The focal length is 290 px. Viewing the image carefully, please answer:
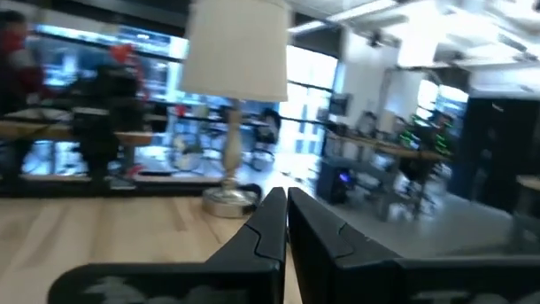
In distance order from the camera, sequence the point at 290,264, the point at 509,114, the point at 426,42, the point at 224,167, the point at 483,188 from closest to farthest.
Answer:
the point at 290,264 < the point at 224,167 < the point at 509,114 < the point at 483,188 < the point at 426,42

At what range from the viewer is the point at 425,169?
11.227ft

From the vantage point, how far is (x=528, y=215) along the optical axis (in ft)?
7.509

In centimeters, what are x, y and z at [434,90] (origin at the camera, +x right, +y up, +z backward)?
(251.4, 93.6, -443.5)

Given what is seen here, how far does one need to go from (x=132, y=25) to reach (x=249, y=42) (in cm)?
402.3

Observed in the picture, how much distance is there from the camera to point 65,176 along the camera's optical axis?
0.706m

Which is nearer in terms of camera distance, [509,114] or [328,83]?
[509,114]

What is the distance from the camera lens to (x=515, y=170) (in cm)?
380.1

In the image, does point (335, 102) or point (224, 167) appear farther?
point (335, 102)

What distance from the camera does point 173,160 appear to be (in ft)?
12.810

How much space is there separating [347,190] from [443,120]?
1.596 metres

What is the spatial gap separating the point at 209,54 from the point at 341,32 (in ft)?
15.251

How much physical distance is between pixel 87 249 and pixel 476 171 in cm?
497.9

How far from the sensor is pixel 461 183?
4366mm

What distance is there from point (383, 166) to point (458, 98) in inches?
75.97

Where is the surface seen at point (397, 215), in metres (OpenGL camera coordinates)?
(1.518, -0.762, -3.463)

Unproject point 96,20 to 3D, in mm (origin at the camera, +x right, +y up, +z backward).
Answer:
(-2271, 1719, -3701)

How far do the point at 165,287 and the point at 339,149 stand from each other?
418.5 centimetres

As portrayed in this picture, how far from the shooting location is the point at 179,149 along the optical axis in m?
3.980

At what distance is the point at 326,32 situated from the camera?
4764 mm

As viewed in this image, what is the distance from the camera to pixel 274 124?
5.381 meters

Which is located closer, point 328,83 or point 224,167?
point 224,167

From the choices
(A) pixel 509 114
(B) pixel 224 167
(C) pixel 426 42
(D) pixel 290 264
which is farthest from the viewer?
(C) pixel 426 42
